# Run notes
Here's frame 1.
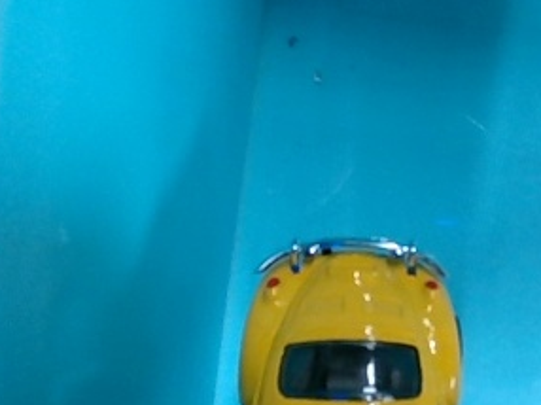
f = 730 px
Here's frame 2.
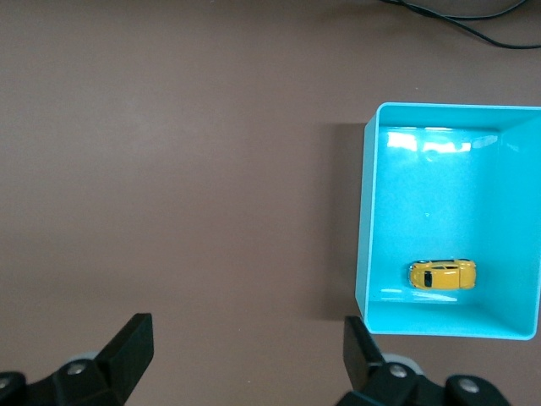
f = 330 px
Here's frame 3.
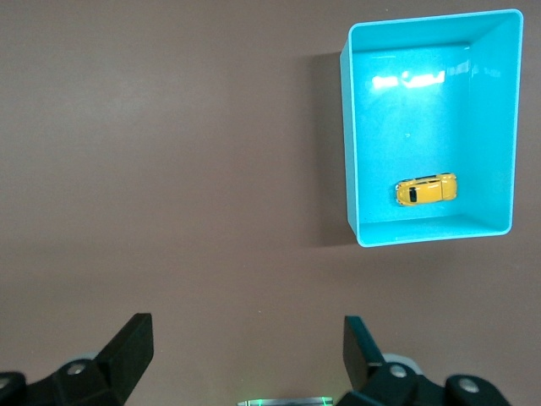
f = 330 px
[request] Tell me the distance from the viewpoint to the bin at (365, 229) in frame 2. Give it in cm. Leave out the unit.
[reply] 48.5
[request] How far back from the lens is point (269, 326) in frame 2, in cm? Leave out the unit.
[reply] 56.3
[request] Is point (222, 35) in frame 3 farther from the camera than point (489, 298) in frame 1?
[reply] Yes.
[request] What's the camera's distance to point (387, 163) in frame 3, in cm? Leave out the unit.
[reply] 58.1
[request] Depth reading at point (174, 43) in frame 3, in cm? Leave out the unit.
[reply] 53.8
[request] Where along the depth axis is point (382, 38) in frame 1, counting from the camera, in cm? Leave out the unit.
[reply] 19.9
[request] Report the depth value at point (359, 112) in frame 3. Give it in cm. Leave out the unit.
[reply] 56.4
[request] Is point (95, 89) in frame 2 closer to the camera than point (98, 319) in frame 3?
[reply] Yes.
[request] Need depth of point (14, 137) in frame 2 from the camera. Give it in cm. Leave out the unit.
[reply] 54.8
